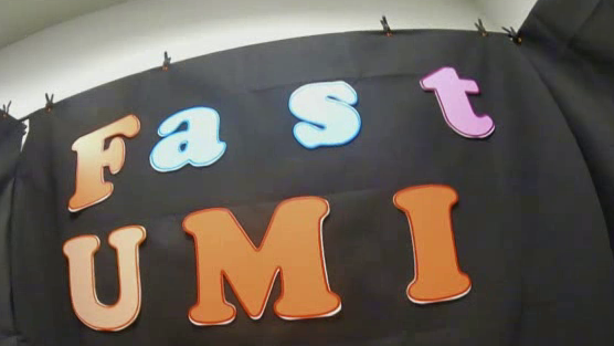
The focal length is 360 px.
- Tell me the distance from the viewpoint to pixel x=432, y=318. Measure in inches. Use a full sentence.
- Looking through the camera, pixel x=432, y=318 is about 28.8 inches away.
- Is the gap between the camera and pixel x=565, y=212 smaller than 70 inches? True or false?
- true
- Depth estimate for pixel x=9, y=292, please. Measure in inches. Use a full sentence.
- Along the camera's viewing axis, pixel x=9, y=292 is 34.4 inches out.
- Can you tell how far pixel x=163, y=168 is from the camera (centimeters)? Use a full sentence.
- Pixel x=163, y=168 is at a depth of 105.8 centimeters.
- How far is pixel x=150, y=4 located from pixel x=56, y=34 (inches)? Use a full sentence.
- In the real scene, pixel x=150, y=4 and pixel x=56, y=34 are separated by 27.1 inches, point to point.
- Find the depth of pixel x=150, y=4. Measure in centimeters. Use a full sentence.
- Pixel x=150, y=4 sits 183.9 centimeters from the camera.
